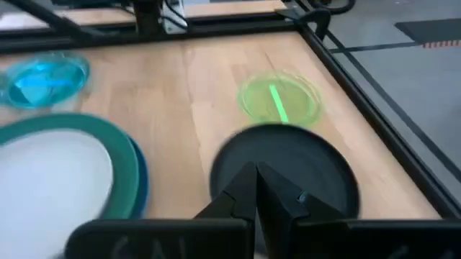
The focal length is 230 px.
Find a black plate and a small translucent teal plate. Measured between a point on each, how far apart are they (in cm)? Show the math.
Black plate: pixel (281, 144), depth ≈ 35.0 cm
Small translucent teal plate: pixel (47, 78), depth ≈ 42.8 cm
Gap across the image ≈ 43.4 cm
Depth gap = 42.8 − 35.0 = 7.8 cm
Distance = √(gap across the image² + depth gap²) = √(43.4² + 7.8²) = 44.1 cm
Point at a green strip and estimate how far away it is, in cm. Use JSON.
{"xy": [274, 93], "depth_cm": 44.5}
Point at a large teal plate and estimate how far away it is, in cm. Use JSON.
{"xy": [90, 124], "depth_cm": 32.3}
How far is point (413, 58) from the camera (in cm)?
211.9
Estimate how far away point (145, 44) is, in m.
0.526
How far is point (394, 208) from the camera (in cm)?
31.2
